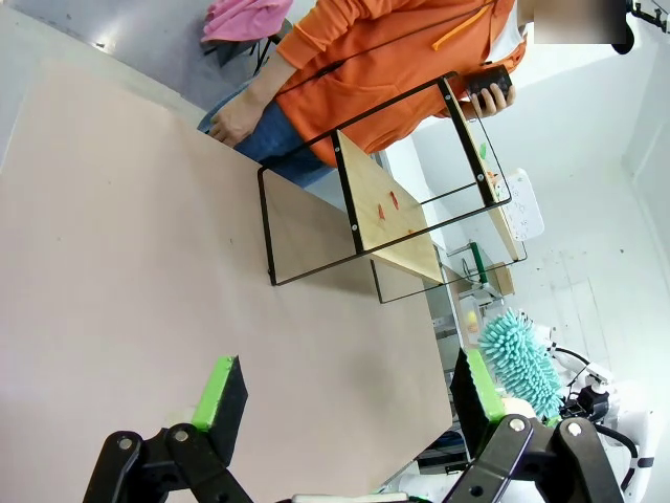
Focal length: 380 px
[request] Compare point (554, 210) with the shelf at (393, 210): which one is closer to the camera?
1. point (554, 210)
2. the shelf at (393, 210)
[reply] 2.
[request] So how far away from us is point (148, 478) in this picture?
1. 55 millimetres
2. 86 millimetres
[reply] 2.
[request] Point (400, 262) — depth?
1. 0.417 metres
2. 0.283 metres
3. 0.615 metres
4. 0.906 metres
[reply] 3.
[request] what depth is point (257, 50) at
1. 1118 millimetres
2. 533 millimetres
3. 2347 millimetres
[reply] 3.
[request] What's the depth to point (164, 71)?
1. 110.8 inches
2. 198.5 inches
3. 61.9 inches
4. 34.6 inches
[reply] 3.
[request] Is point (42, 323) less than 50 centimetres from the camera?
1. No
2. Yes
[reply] 2.
